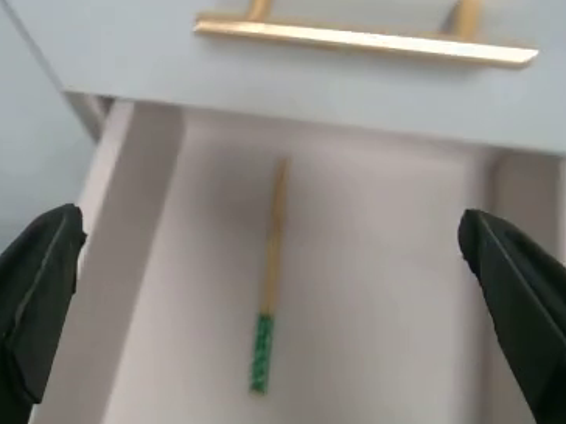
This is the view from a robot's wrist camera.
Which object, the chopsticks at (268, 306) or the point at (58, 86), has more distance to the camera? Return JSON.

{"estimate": "chopsticks at (268, 306)"}

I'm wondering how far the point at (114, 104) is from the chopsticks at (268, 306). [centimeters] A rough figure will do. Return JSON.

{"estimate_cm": 24}

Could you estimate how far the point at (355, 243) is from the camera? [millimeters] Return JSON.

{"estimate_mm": 537}

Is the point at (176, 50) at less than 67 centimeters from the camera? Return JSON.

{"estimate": true}

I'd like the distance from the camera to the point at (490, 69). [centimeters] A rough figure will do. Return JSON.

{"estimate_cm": 30}

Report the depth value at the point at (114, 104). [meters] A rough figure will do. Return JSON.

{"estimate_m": 0.41}

